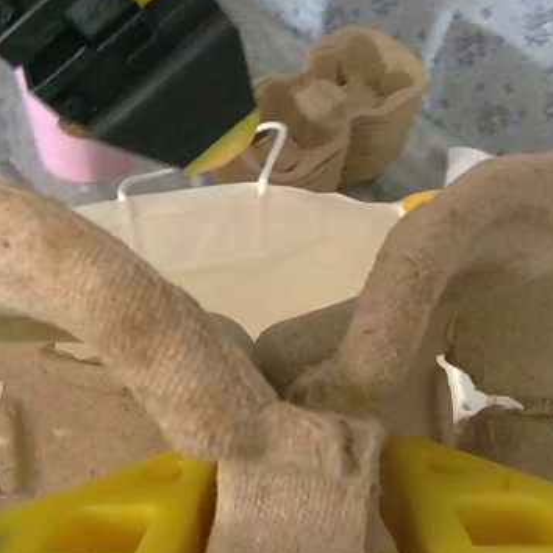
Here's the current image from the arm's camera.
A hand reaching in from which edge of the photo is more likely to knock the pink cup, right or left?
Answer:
left
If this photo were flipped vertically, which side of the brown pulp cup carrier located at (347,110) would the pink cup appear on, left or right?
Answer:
left
